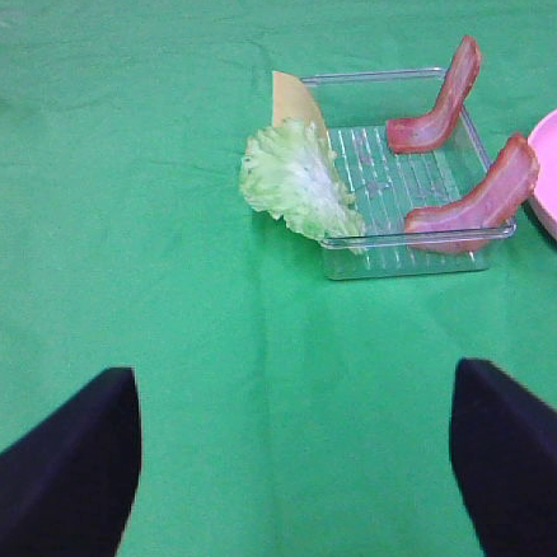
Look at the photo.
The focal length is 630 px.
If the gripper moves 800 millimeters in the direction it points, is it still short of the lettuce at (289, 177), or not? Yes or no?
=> no
